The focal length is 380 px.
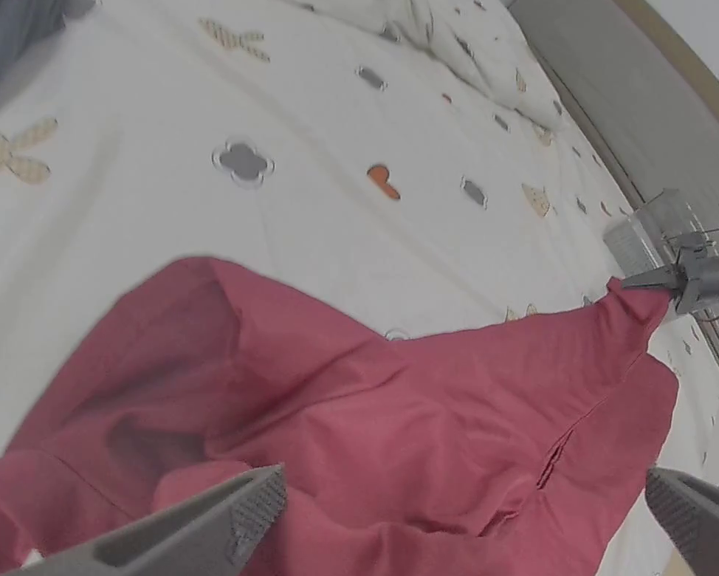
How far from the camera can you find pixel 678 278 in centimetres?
35.1

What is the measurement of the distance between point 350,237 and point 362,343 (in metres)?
0.128

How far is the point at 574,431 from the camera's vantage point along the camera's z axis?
30.0cm

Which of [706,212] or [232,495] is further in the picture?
[706,212]

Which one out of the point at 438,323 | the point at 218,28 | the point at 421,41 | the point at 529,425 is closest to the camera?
the point at 529,425

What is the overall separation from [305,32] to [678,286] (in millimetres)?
555

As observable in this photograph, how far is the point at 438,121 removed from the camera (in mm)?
481

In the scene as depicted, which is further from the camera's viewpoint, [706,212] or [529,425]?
[706,212]

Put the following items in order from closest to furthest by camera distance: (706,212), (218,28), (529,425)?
(529,425), (218,28), (706,212)

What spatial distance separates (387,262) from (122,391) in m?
0.207

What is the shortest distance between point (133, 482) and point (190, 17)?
1.312ft

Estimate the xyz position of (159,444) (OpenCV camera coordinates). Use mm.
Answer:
(-94, 70, 165)

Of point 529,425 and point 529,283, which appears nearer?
point 529,425

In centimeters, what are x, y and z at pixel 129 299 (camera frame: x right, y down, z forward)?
(-11.7, 0.6, 18.8)

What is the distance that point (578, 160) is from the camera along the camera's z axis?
30.39 inches

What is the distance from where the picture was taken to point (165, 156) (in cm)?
25.5

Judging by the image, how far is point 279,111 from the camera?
332mm

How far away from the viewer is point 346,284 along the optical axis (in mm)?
281

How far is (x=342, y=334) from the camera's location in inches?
7.37

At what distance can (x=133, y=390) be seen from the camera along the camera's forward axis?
17.0cm

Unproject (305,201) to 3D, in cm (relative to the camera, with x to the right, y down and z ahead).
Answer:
(-4.3, -6.6, 29.8)

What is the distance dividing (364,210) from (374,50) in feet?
1.029

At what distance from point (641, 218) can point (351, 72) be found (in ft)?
1.771
